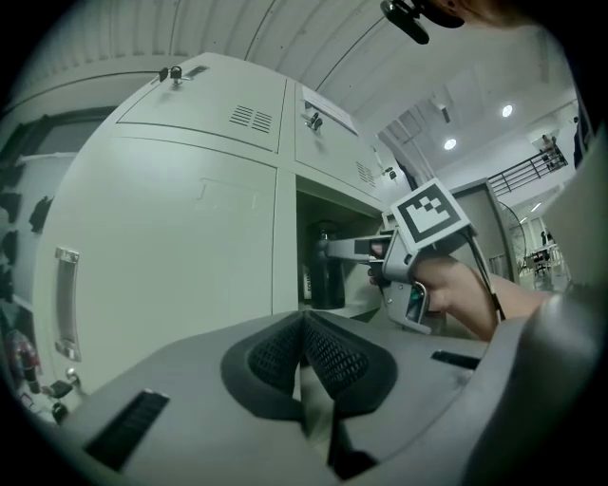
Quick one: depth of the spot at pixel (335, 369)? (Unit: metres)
0.069 metres
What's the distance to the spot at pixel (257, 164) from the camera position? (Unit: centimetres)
17.5 centimetres
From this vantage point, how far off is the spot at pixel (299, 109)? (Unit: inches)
11.0 inches
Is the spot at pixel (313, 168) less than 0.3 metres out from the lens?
Yes
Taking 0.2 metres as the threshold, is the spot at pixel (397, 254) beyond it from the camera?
No
